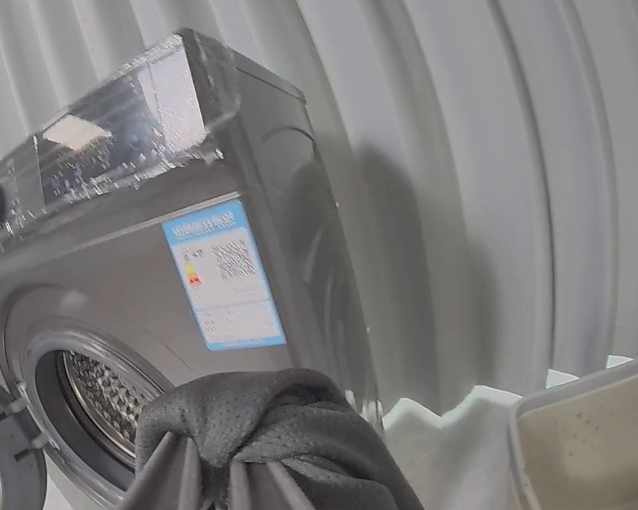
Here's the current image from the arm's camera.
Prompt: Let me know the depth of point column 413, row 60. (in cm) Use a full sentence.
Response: Looking through the camera, point column 413, row 60 is about 68.7 cm away.

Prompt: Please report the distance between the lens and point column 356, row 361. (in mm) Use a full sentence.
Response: Point column 356, row 361 has a depth from the camera of 476 mm.

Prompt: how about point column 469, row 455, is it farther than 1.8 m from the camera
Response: nope

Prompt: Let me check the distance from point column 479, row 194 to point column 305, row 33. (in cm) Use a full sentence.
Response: The direct distance between point column 479, row 194 and point column 305, row 33 works out to 52.4 cm.

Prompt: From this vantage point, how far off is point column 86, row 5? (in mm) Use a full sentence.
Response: In camera coordinates, point column 86, row 5 has a depth of 630 mm.

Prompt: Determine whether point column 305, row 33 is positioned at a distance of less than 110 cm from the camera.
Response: yep

